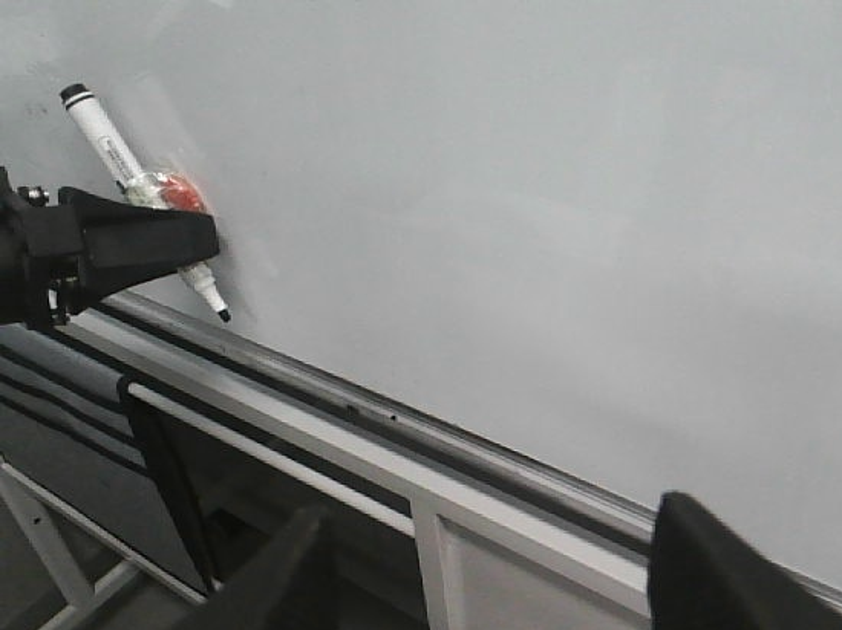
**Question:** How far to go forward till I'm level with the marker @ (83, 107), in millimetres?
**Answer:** 326 mm

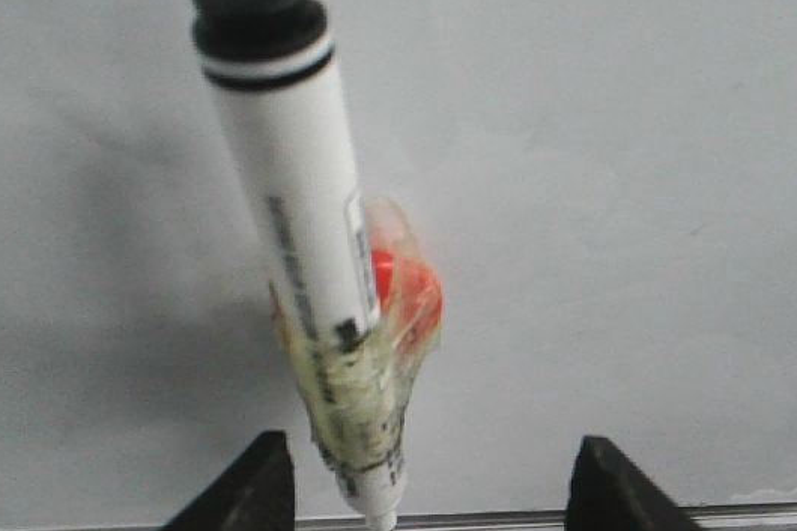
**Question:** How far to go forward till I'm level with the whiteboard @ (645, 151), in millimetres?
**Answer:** 39 mm

